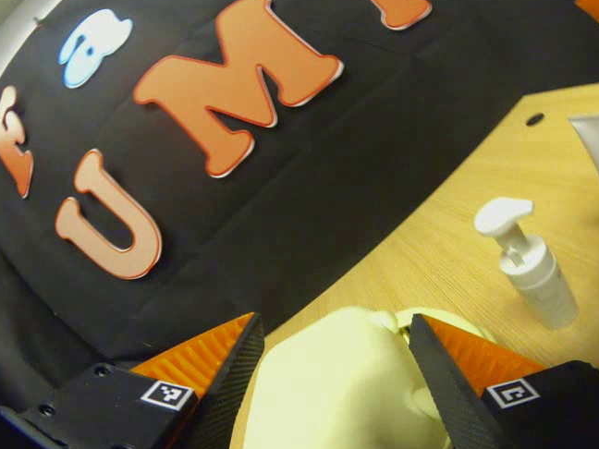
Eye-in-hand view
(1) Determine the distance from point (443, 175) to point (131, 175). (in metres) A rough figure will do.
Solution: Around 0.74 m
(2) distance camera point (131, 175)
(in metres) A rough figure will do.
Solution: Around 0.61 m
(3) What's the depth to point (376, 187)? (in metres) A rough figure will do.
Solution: Around 0.65 m
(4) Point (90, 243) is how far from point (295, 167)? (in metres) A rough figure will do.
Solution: Around 0.62 m
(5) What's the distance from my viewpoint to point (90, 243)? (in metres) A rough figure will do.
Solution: Around 0.67 m
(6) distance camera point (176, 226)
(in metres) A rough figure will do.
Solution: Around 0.66 m
